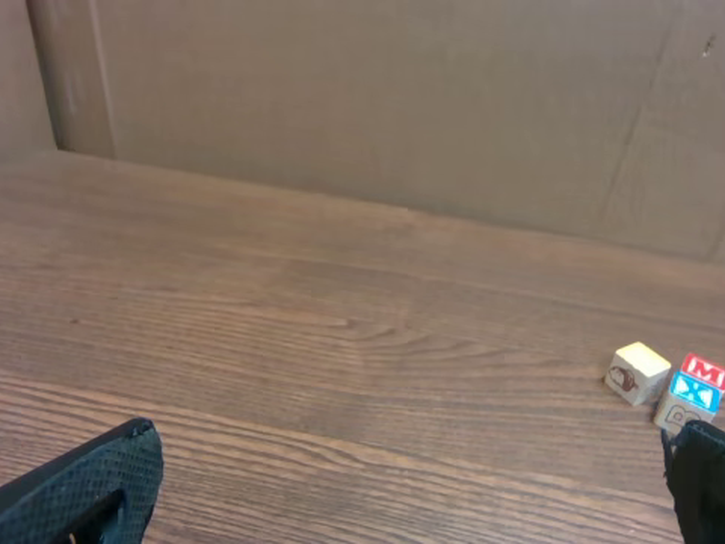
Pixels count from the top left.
The lateral shift required before the jaws line up with the red-edged block at (701, 369) is 21.3 centimeters to the right.
In the pointing direction, the distance still to close between the jaws and the red-edged block at (701, 369) is 21.8 centimeters.
